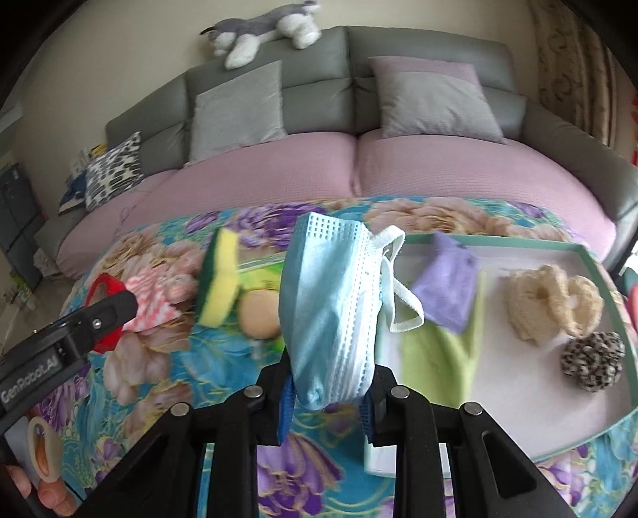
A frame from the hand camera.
- I'm trying to figure out if point (146, 195) or point (334, 445) is closer to the camera. Which?
= point (334, 445)
- How far off is point (440, 241) from whoever took this picture in cm? No need to be exact. Leave out the unit.
= 23
- Checking: how far is point (359, 318) from my camera right now in cm? No need to be exact. Leave out the unit.
= 9
- From the camera, how far is point (320, 443) in cm? No need to be exact. Leave out the unit.
= 16
- If I'm looking through this camera, how far away is point (371, 285) in cm? No need to be exact. Leave out the unit.
= 9
- For this image, determine the depth of point (358, 248). In cm, please. No need to be exact. Leave out the unit.
= 10
- Quick check: how far is point (440, 241) from point (359, 318) in cm? No need to be exact. Leave out the unit.
= 18
